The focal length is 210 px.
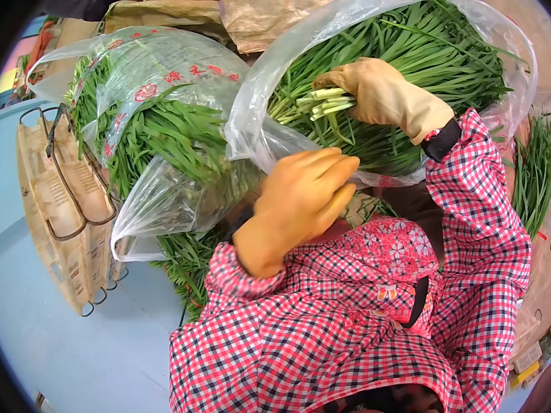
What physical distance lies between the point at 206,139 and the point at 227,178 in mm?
113

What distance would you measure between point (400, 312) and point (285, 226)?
0.819 feet

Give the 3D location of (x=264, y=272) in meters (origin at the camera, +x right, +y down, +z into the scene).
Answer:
(-0.015, 0.084, 0.261)

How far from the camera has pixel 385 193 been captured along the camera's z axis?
52.9 cm

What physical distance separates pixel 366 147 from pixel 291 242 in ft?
0.91

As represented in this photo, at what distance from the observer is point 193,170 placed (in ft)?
0.89

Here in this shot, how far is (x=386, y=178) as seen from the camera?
0.35m

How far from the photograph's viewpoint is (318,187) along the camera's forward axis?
20.4cm

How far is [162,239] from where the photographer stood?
13.60 inches

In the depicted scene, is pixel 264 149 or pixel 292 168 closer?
pixel 292 168

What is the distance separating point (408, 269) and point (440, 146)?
212 millimetres

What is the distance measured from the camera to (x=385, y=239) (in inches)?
12.58

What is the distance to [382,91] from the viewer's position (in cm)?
18.6

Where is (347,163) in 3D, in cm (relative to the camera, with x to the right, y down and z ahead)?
(7.9, -4.9, 22.2)

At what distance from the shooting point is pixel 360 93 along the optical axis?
0.20 metres

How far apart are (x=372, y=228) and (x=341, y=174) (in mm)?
221

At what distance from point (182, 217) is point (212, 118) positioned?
0.546 ft

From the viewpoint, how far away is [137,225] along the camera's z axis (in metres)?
0.25

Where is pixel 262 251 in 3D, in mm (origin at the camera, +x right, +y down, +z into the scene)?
(-15, 51, 239)
